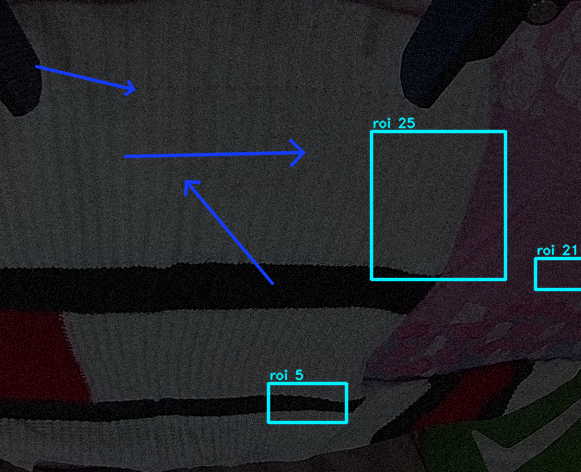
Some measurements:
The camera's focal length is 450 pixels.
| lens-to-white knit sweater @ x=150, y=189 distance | 17.9 centimeters |
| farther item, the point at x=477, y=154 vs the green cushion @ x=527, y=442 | the green cushion @ x=527, y=442 |
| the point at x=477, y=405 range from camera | 50.4 centimeters |
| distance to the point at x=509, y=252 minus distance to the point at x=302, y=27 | 13.6 centimeters |
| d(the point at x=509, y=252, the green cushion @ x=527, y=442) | 49.1 centimeters |
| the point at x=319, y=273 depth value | 24.9 centimeters |
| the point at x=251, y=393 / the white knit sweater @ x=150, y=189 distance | 24.5 centimeters |
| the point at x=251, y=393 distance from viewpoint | 36.7 centimeters |
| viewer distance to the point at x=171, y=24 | 12.5 centimeters |
